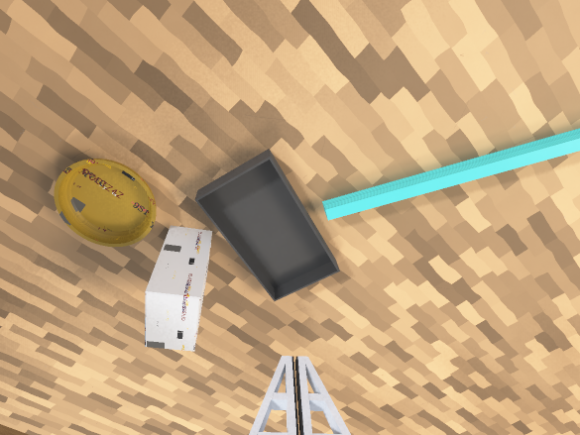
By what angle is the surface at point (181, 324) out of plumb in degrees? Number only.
90
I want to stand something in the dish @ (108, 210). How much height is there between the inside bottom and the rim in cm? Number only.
1.1
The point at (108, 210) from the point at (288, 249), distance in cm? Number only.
14.4
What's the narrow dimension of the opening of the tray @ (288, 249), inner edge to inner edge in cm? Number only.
5.9
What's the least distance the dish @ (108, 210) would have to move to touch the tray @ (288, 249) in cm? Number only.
2.9
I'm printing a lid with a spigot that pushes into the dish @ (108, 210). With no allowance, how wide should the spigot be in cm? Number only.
6.5
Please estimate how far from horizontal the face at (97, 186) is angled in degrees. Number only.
0
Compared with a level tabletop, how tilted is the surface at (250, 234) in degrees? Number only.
0
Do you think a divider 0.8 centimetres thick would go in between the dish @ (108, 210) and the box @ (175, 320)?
Yes
